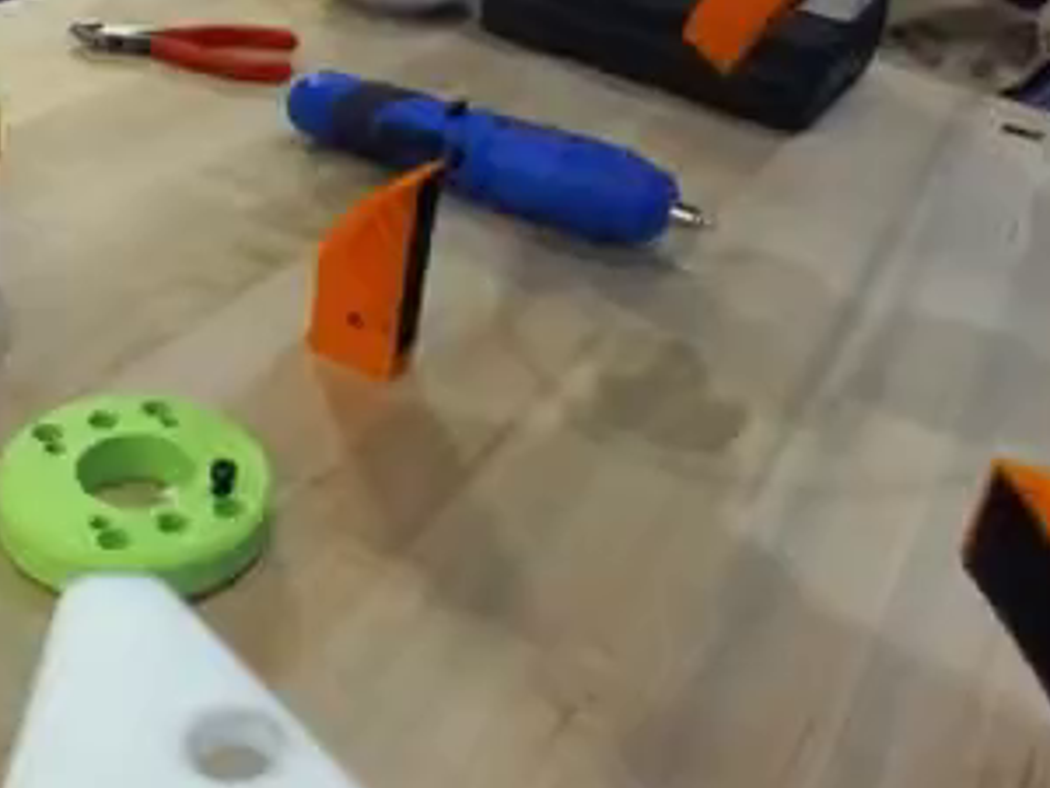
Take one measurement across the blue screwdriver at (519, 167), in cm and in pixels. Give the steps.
Real size ≈ 22.6 cm
Edges: (288, 98), (707, 224)
Size in pixels = √((707 - 288)² + (224 - 98)²) = 438 px
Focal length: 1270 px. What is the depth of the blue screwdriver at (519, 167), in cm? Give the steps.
Distance = focal length × real size / size in pixels = 1270 × 22.6 / 438 = 65.5 cm
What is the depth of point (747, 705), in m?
0.390
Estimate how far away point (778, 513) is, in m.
0.470
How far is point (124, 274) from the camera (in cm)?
54.8
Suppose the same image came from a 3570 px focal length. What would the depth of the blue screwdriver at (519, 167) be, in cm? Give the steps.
Distance = focal length × real size / size in pixels = 3570 × 22.6 / 438 = 184.2 cm
